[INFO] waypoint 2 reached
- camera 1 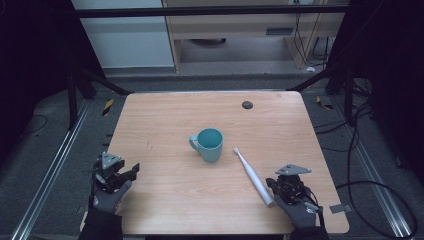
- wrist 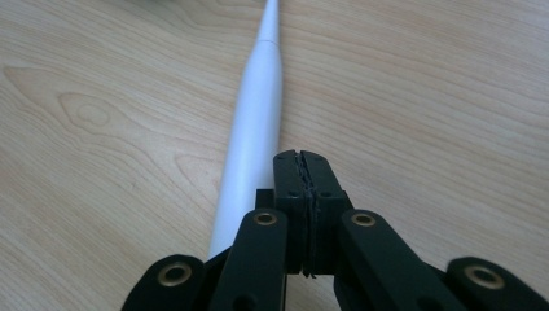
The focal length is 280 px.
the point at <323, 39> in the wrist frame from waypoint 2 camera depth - 185 mm.
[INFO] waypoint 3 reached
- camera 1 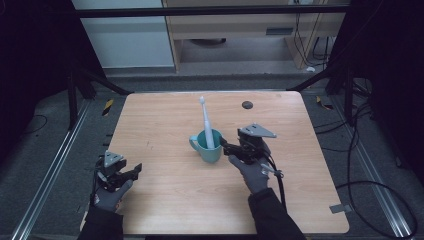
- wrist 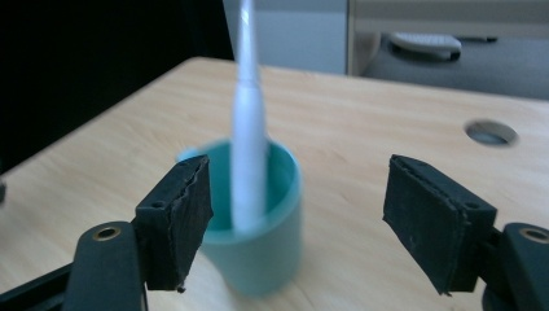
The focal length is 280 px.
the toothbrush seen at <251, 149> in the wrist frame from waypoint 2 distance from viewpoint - 134 mm.
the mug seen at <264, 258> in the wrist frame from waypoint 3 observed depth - 175 mm.
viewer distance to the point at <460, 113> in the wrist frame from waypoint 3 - 354 mm.
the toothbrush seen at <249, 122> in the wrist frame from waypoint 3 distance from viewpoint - 170 mm.
